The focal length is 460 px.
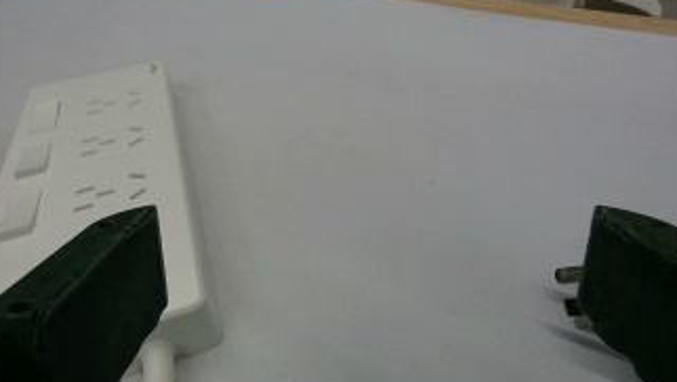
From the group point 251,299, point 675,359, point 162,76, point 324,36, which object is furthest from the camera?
point 324,36

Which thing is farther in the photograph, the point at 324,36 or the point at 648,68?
the point at 324,36

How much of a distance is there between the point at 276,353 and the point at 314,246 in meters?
0.05

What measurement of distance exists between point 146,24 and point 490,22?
31.9cm

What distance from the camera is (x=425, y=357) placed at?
6.20 inches

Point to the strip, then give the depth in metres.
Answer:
[95,162], 0.219 metres

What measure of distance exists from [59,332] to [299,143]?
20.8 centimetres

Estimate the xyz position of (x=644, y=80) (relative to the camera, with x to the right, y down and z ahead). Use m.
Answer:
(0.195, -0.070, 0.294)

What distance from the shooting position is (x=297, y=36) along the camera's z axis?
385 mm

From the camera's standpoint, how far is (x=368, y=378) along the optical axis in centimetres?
15.3

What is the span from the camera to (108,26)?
0.44 metres

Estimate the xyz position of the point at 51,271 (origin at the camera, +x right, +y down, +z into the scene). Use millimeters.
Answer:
(-43, 12, 66)

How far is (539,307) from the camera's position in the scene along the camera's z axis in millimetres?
170

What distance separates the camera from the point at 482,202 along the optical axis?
0.706 feet

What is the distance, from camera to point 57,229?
0.18 m

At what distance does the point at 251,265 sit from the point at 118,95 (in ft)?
0.50

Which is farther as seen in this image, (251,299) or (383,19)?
(383,19)

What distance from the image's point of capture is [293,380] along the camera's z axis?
154 millimetres
